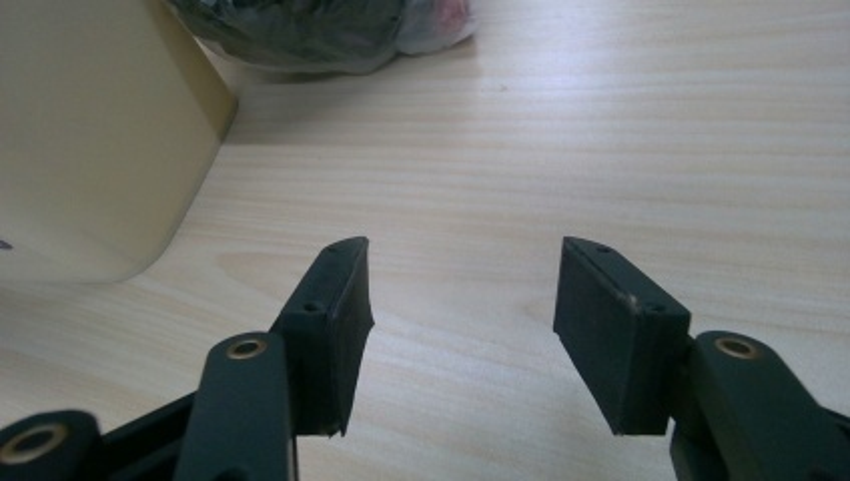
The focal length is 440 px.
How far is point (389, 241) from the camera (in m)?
0.190
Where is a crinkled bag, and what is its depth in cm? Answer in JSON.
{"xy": [287, 35], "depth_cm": 21.2}
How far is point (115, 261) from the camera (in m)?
0.208
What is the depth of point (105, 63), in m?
0.190
